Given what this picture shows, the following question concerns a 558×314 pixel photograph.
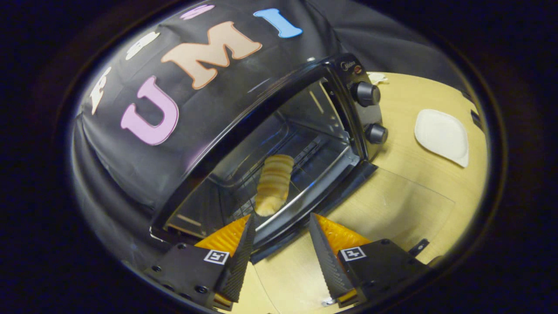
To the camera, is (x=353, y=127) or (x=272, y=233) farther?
(x=272, y=233)

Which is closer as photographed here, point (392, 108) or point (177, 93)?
point (392, 108)

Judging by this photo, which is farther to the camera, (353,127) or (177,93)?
(177,93)

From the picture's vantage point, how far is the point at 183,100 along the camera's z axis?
0.402 metres

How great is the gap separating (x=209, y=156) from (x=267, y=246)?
0.166 meters

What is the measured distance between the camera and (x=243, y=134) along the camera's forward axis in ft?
0.308

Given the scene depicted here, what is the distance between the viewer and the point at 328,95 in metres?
0.135

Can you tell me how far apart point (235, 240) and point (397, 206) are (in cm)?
19.0

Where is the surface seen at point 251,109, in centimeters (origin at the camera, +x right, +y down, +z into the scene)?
(-2.1, -4.1, 8.9)

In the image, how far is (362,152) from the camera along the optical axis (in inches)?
7.08

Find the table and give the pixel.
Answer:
(418, 96)

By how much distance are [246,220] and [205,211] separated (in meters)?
0.094

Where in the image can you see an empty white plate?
(441, 136)

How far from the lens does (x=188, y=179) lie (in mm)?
92

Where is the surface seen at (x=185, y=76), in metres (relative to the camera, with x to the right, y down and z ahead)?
(-0.373, -0.377, 0.348)

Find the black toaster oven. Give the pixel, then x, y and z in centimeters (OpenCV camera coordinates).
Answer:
(348, 69), at (6.4, -10.3, 9.8)

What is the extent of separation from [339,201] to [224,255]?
157 mm

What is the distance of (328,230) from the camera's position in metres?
0.104

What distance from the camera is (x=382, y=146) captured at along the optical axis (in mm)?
203

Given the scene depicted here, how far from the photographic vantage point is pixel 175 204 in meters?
0.094
